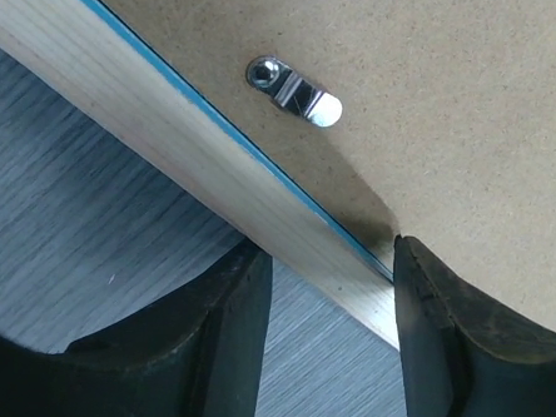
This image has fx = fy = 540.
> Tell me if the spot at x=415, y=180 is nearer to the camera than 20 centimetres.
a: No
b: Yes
b: Yes
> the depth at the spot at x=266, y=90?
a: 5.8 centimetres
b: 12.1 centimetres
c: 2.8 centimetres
b: 12.1 centimetres
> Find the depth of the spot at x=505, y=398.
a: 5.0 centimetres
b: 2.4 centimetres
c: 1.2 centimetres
a: 5.0 centimetres
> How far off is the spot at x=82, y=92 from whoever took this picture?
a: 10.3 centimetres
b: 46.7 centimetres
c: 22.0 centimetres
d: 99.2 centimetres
a: 10.3 centimetres
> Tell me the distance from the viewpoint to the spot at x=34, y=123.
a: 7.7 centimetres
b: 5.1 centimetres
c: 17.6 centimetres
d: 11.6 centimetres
d: 11.6 centimetres
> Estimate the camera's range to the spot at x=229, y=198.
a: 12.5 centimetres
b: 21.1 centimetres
a: 12.5 centimetres
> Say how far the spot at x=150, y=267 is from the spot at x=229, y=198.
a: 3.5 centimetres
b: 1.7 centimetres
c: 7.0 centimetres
a: 3.5 centimetres
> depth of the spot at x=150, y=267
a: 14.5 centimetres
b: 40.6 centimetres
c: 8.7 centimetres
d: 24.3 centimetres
a: 14.5 centimetres
